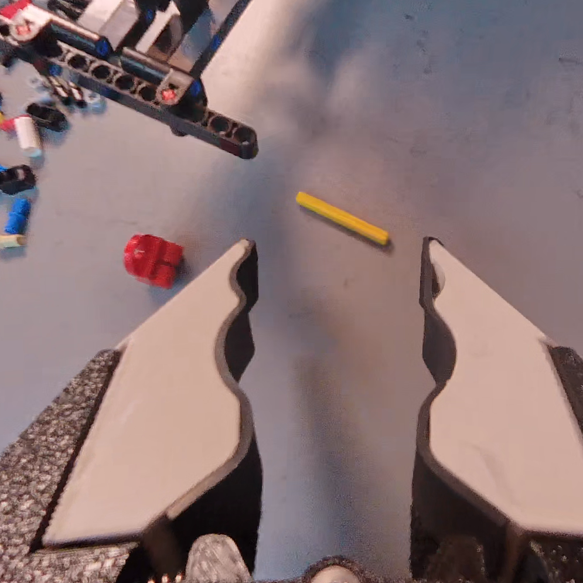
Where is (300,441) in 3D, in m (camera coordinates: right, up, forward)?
(0.005, -0.053, 0.163)

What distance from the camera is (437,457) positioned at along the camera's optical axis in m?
0.069

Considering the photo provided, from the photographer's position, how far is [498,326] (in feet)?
0.313

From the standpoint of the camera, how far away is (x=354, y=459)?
6.16 inches

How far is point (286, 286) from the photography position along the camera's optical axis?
179 millimetres

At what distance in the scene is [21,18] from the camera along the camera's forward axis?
150 mm

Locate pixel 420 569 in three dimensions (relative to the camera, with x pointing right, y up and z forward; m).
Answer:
(0.042, -0.088, 0.142)

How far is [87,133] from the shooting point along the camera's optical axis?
8.74 inches

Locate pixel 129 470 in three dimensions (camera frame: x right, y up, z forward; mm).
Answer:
(-23, -27, 73)

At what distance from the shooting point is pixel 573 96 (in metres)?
0.168

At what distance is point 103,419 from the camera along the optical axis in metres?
0.082

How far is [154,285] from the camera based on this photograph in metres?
0.193
